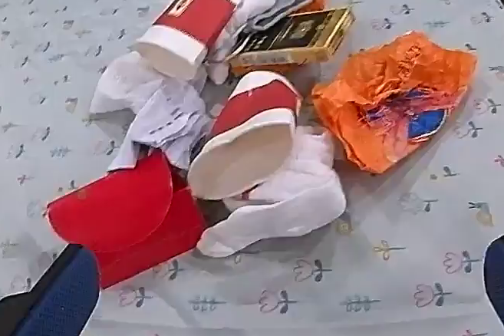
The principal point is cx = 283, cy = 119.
Input: In the camera's frame, with x right, y down, z forward, what is the (x, y, z) position of the red packet in meters?
Output: (-0.094, 0.071, 0.283)
